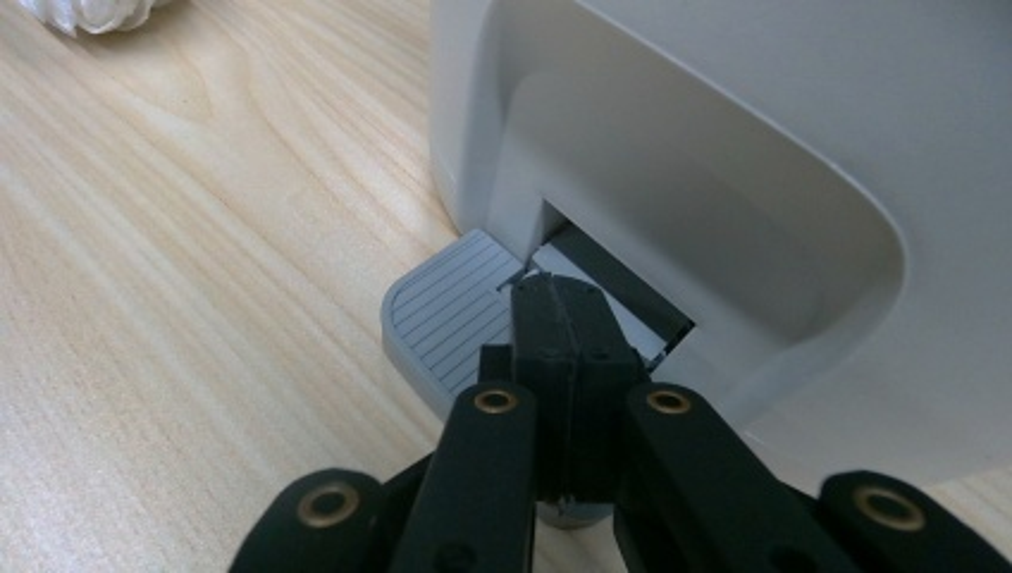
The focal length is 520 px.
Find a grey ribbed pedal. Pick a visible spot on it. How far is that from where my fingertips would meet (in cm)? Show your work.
Where the fingertips would meet: pixel (545, 326), depth ≈ 11.2 cm
Grey ribbed pedal: pixel (445, 316), depth ≈ 11.1 cm
Forward = object depth − fingertip depth = 11.1 − 11.2 = -0.1 cm
Right of the fingertips ≈ -2.2 cm
Down from the fingertips ≈ -0.2 cm
Total distance = √(forward² + right² + down²) = √((-0.1)² + (-2.2)² + (-0.2)²) = 2.2 cm
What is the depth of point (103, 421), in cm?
9.9
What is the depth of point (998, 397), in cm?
6.4
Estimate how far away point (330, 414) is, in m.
0.107
